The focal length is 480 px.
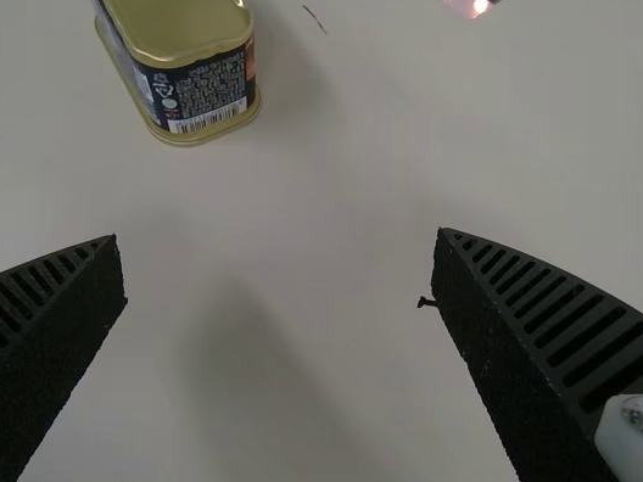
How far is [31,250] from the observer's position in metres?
0.19

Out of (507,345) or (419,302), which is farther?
(419,302)

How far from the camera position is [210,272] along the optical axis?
0.645 ft

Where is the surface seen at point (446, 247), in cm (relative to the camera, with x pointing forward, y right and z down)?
(11.6, 3.0, 0.2)

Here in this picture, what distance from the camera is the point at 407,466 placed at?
0.573 ft

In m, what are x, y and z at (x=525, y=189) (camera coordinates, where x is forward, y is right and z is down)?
(0.230, 0.097, -0.025)

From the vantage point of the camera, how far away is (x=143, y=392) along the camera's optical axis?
0.574ft

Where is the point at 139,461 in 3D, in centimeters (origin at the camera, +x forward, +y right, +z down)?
(16.6, -6.5, 7.9)

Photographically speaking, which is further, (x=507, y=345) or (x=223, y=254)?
(x=223, y=254)

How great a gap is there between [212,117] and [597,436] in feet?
0.62

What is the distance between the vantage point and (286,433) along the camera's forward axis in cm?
17.5

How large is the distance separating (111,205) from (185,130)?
1.81 inches

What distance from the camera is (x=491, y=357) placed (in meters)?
0.09

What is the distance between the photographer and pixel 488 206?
0.22 meters

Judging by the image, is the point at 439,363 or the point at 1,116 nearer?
the point at 439,363

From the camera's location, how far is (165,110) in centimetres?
19.9

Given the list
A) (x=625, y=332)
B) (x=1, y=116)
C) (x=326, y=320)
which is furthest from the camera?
(x=1, y=116)

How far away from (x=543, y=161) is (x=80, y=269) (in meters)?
0.21

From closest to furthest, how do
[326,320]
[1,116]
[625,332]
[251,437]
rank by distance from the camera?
1. [625,332]
2. [251,437]
3. [326,320]
4. [1,116]

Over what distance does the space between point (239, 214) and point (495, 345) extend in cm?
14.0

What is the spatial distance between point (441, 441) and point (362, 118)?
0.15m

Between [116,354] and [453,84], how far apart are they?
20.6 centimetres

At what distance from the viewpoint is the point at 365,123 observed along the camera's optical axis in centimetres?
23.5
